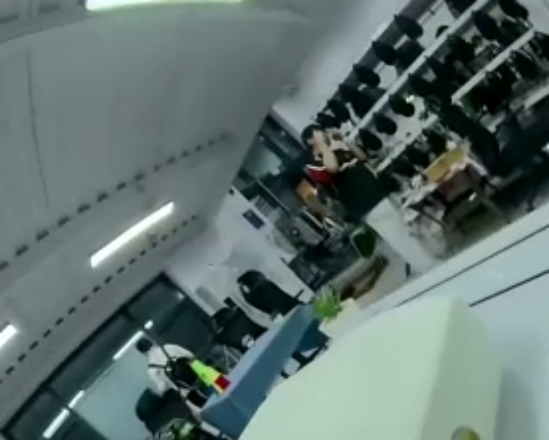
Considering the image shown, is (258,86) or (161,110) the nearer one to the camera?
(161,110)

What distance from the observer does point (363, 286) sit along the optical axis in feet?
12.068

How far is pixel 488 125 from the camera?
219.2 cm

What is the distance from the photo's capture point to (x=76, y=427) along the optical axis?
3328 millimetres

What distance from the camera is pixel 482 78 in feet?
6.942

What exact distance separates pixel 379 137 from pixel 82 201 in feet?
9.464

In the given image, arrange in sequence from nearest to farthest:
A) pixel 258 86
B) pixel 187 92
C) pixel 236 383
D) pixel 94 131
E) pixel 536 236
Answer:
pixel 536 236, pixel 236 383, pixel 94 131, pixel 187 92, pixel 258 86

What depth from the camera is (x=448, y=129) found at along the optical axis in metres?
2.387

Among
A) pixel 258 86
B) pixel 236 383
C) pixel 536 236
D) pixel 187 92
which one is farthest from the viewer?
pixel 258 86

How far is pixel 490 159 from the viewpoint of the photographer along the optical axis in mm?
1963

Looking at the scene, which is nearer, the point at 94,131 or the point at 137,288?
the point at 94,131

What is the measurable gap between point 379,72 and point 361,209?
4.361 ft

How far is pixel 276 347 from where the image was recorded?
1423 mm

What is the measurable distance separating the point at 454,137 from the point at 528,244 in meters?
2.677

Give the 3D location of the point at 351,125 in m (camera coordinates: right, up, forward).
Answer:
(0.734, 0.961, 3.055)

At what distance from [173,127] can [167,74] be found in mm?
728

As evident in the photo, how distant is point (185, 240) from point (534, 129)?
16.362 feet

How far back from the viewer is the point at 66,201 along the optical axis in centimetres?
270.8

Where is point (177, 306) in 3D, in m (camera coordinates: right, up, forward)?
(-1.672, -1.369, 4.938)

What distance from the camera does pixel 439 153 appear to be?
2583mm

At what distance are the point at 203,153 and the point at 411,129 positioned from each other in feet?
8.573

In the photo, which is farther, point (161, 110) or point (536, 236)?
point (161, 110)

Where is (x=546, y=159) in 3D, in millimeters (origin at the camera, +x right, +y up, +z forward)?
(2004, 638, 1859)
